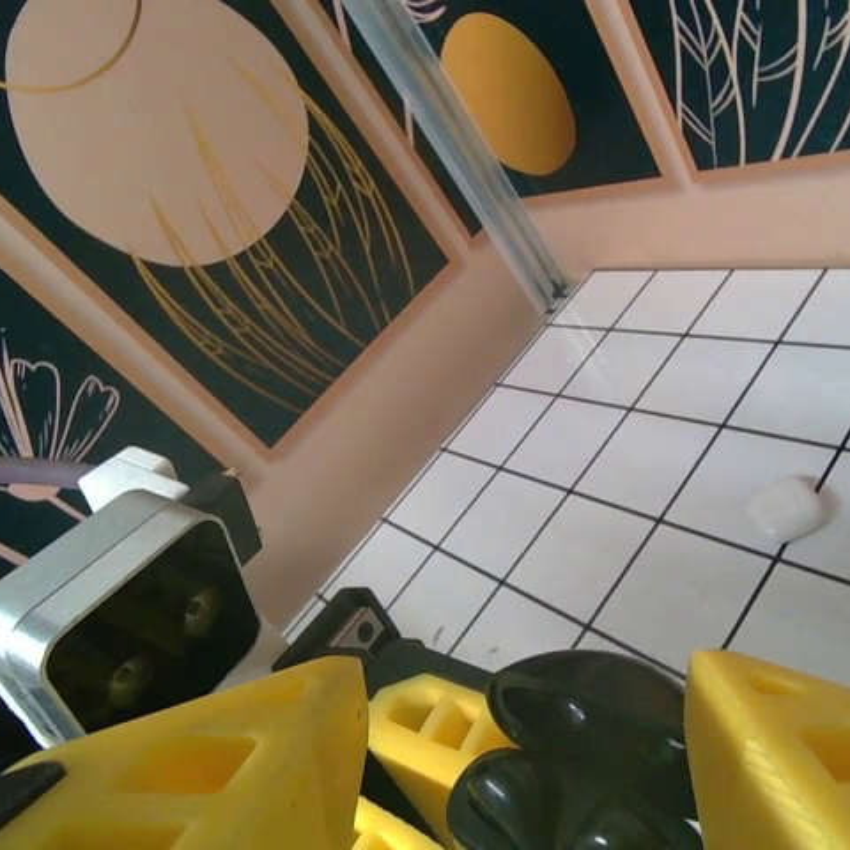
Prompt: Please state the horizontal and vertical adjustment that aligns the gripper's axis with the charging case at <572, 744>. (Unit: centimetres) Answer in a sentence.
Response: Before approaching the charging case at <572, 744>, the arm must first move 0.9 centimeters right and 3.2 centimeters down.

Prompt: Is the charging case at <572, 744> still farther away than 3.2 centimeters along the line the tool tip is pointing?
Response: nope

